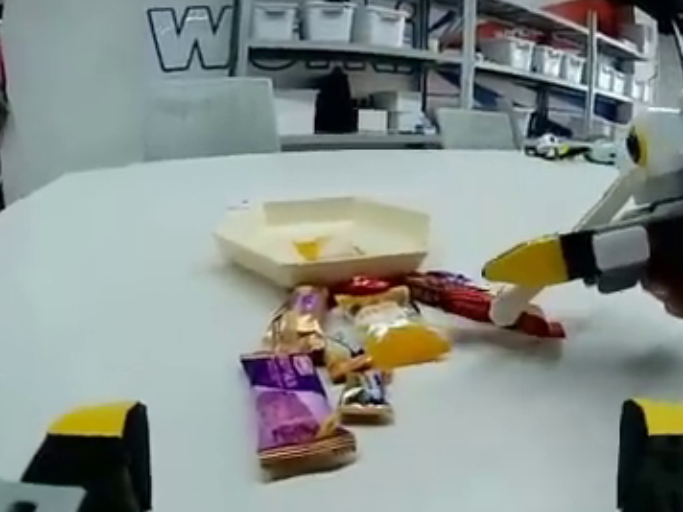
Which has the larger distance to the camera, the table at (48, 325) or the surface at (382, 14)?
the surface at (382, 14)
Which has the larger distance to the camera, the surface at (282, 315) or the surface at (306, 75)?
the surface at (306, 75)
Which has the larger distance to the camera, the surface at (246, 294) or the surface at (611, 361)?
the surface at (246, 294)
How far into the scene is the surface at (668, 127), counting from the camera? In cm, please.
18.1cm
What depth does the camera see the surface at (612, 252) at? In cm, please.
18.6cm
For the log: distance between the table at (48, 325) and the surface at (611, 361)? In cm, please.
41.0cm
